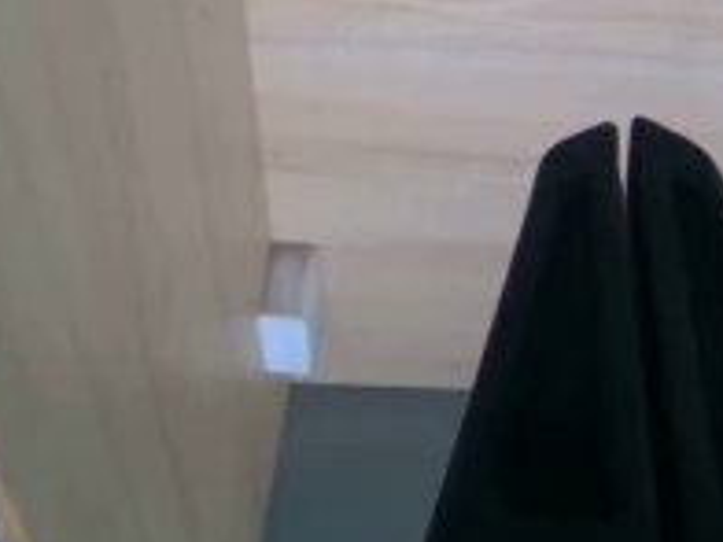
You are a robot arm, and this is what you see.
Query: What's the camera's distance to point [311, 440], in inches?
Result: 45.1 inches
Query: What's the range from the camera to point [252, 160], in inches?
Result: 36.9 inches
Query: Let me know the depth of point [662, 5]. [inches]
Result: 32.9 inches
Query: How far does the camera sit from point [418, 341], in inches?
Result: 44.4 inches
